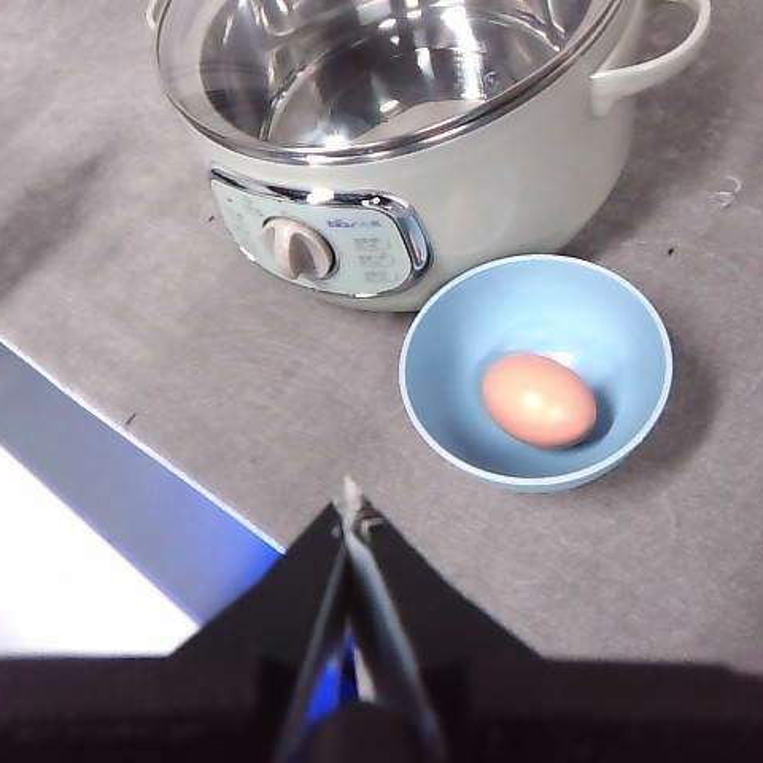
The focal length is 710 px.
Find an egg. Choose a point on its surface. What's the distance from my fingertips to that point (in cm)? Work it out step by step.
Where the fingertips would meet: pixel (350, 517), depth ≈ 13.4 cm
Egg: pixel (538, 398), depth ≈ 33.8 cm
Ahead = object depth - fingertip depth = 33.8 - 13.4 = 20.4 cm
Right of the fingertips ≈ 8.8 cm
Down from the fingertips ≈ -1.7 cm
Total distance = √(ahead² + right² + down²) = √(20.4² + 8.8² + (-1.7)²) = 22.3 cm
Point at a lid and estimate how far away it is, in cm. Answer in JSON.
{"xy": [283, 80], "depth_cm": 44.6}
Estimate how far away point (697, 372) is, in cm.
36.4
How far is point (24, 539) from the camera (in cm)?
42.3
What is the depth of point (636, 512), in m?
0.34
